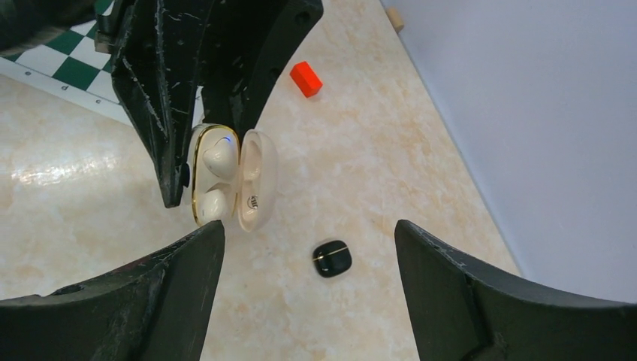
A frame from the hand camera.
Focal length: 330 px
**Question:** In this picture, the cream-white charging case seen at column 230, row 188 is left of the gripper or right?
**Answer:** left

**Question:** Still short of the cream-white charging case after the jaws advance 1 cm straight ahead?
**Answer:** Yep

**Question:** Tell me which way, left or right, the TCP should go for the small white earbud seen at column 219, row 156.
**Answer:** left

